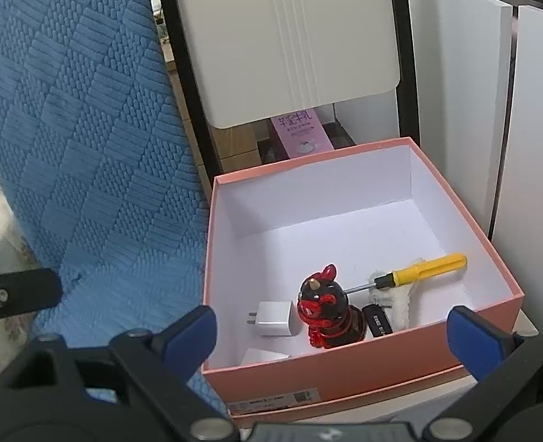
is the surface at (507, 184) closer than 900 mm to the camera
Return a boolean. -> True
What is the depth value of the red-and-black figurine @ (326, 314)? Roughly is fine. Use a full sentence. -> The red-and-black figurine @ (326, 314) appears at a camera distance of 421 mm.
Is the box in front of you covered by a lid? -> No, it's open.
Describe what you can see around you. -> An open box with white inner walls and a pinkish-brown outside sits in front of me, holding a few small items, including a glossy red-and-black object and a tool with a yellow handle. Blue quilted fabric lies to the left, and pale panels with dark edges stand behind the box and to the right. Dark gripper parts with blue pads are visible along the bottom of the view.
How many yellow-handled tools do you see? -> One.
